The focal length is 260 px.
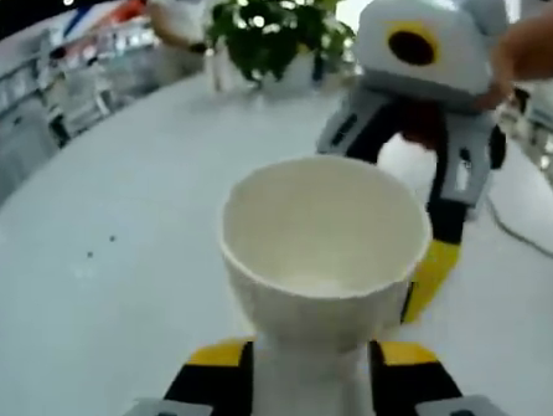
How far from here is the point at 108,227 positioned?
0.284 metres

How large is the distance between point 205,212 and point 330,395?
0.218 m

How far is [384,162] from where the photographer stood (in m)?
0.340

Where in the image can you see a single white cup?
[326,247]

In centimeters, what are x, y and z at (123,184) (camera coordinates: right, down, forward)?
(-24.0, -4.1, 36.2)

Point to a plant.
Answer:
[274,36]

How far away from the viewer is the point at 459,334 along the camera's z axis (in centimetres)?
14.6

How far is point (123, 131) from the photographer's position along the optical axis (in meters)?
0.593

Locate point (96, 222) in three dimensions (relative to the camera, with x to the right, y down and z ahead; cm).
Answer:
(-24.4, 1.4, 29.4)

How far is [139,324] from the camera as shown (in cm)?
18.2

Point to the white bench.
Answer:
(79, 297)

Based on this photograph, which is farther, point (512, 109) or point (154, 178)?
point (512, 109)

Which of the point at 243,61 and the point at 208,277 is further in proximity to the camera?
the point at 243,61

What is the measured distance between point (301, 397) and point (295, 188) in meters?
0.127

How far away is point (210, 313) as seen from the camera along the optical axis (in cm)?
18.8

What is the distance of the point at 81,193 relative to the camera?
366 mm

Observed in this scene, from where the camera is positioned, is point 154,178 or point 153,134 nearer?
point 154,178

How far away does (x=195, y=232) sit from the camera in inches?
10.29

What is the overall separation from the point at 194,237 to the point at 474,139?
0.814ft

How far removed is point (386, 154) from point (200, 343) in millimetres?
334
